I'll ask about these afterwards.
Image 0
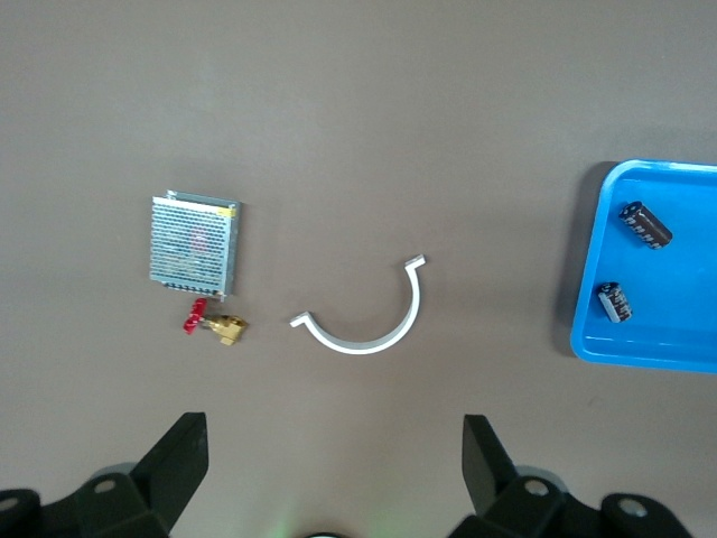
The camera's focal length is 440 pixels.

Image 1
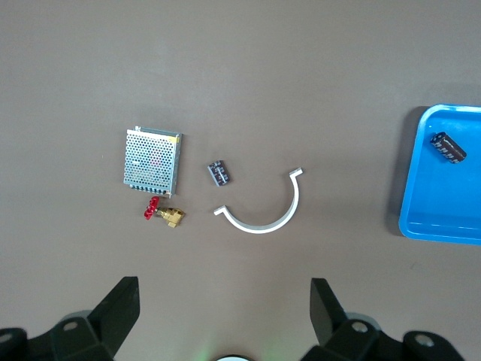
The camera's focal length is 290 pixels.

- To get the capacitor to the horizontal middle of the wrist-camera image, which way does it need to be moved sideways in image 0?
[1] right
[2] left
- 2
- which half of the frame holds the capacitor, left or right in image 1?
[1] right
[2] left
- 1
